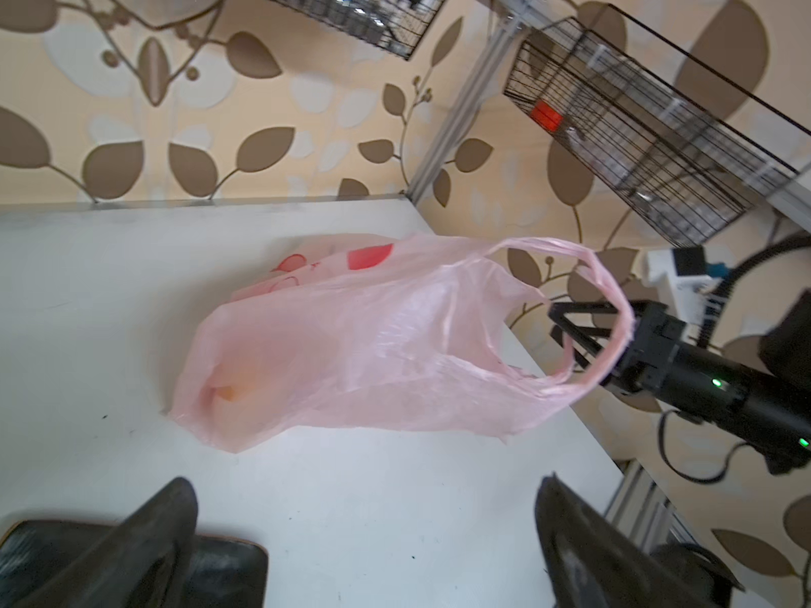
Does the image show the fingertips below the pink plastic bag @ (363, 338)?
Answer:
Yes.
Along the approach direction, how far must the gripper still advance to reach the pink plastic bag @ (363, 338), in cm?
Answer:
14.4 cm more.
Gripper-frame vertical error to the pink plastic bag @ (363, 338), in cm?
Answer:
Move 4.1 cm down.
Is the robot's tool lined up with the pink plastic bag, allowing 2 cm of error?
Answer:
no
